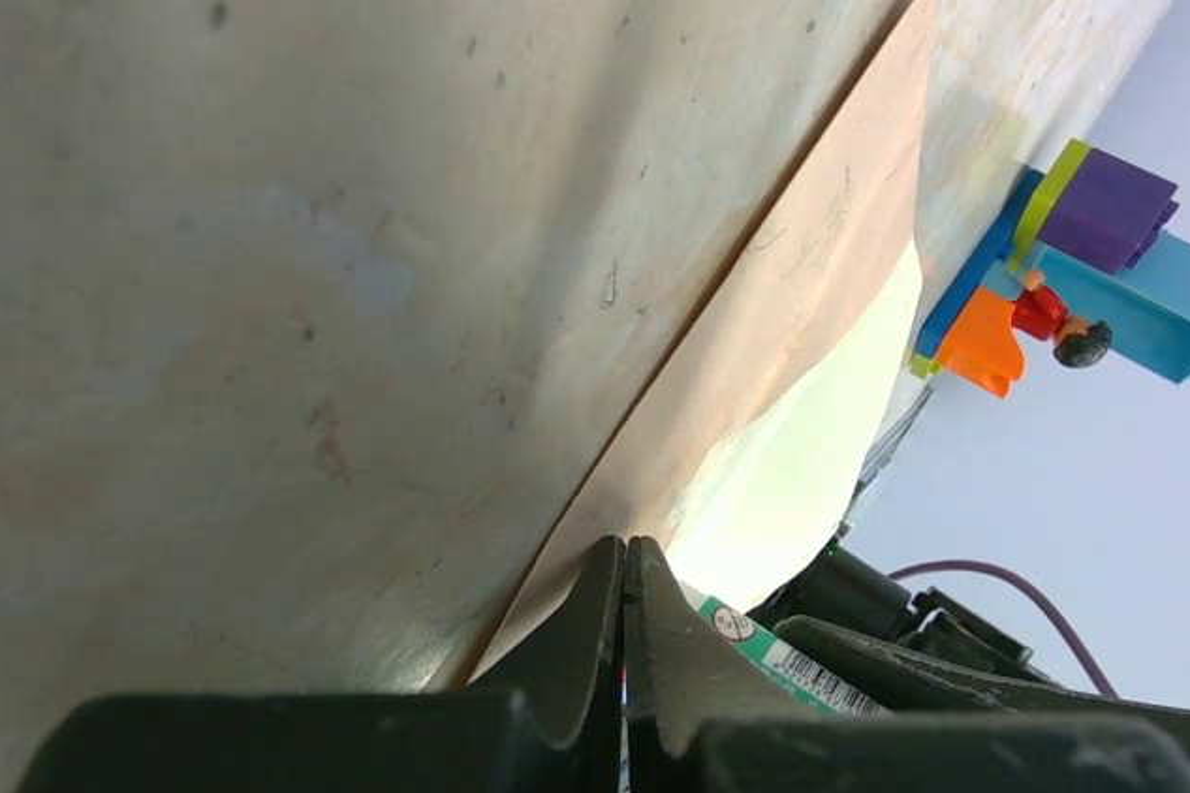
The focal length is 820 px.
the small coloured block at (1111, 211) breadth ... 3.9 centimeters
